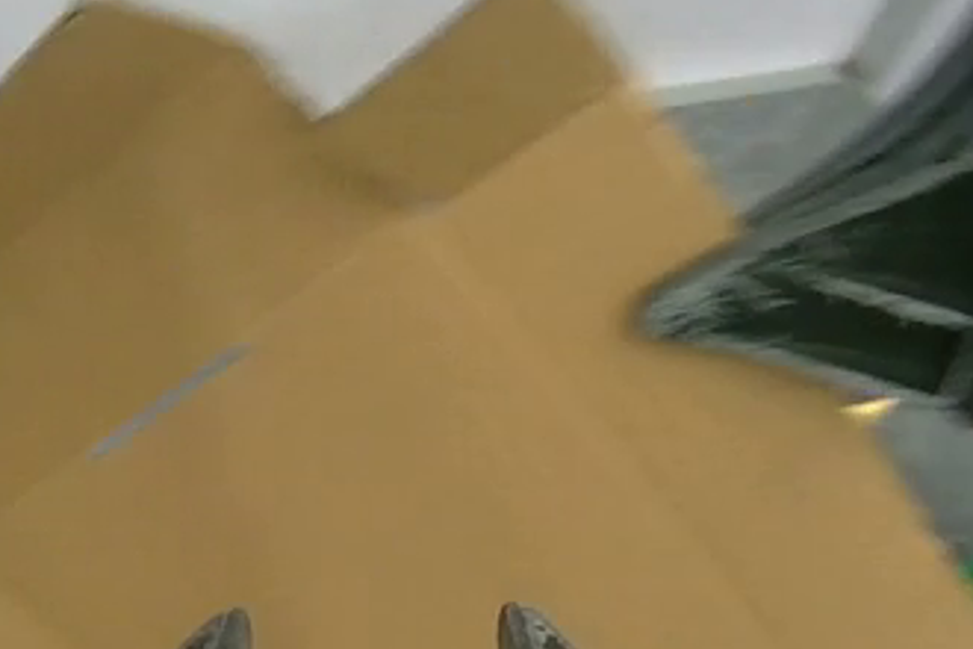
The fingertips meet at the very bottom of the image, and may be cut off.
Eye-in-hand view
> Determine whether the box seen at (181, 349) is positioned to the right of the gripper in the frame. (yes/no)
No.
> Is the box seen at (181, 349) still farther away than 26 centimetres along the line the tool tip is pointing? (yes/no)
No.
